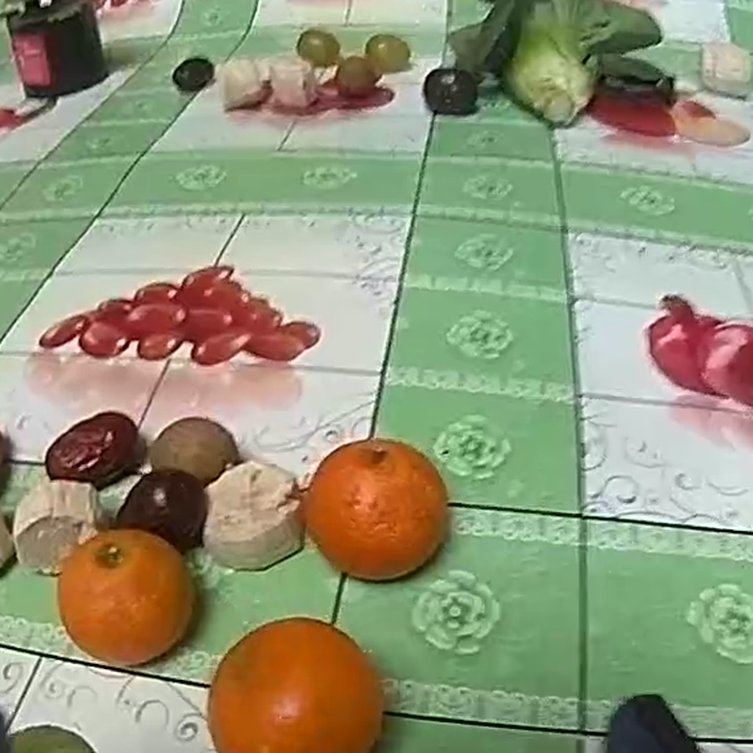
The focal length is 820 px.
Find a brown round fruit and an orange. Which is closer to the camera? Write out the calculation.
Brown round fruit: at (197, 447), depth ~ 20.4 cm
Orange: at (294, 693), depth ~ 13.9 cm
Compare the depths: 13.9 < 20.4
Closer: orange
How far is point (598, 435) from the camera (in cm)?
21.7
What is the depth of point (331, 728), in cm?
14.0
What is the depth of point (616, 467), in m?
0.209
